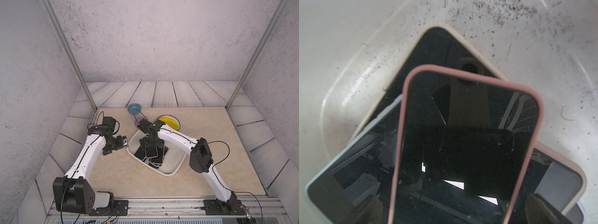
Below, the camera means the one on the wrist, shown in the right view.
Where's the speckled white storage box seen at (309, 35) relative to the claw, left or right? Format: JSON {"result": "left"}
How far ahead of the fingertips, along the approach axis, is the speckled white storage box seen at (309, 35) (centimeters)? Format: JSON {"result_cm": 10}
